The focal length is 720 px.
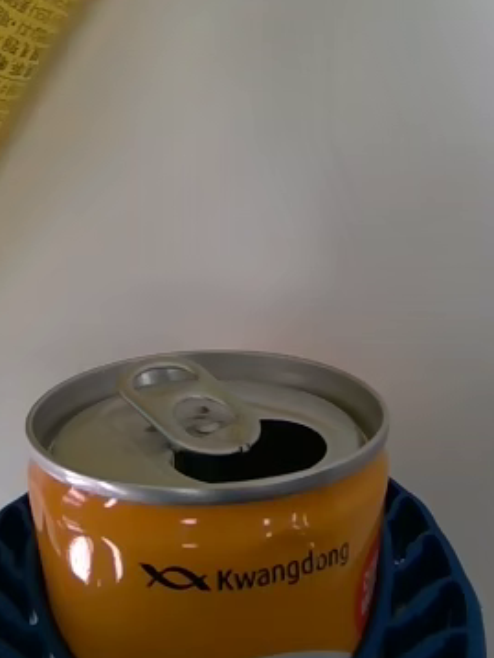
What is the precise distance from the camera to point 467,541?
0.146 meters

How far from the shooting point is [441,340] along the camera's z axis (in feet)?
0.468

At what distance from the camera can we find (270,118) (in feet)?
0.484

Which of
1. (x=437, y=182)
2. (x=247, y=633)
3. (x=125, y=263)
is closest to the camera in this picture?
(x=247, y=633)

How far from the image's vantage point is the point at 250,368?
147 mm

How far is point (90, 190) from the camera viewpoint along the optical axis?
0.531 ft

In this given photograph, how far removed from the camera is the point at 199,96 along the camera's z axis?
15.2 cm

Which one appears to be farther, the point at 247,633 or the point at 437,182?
the point at 437,182

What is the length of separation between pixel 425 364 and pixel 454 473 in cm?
2.2

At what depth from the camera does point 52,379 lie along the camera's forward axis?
170mm

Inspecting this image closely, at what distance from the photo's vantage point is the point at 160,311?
0.160 m

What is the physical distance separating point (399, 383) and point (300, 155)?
1.97 inches

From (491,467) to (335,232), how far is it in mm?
54

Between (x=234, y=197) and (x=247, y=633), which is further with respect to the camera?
(x=234, y=197)

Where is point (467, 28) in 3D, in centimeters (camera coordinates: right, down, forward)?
(4.2, -5.7, 13.4)

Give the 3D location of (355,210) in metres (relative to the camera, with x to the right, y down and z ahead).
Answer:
(0.022, -0.024, 0.145)

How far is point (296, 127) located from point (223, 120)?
0.016 m

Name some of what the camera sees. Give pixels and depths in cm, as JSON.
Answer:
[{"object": "orange-and-cream can", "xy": [206, 550], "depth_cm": 9.3}]
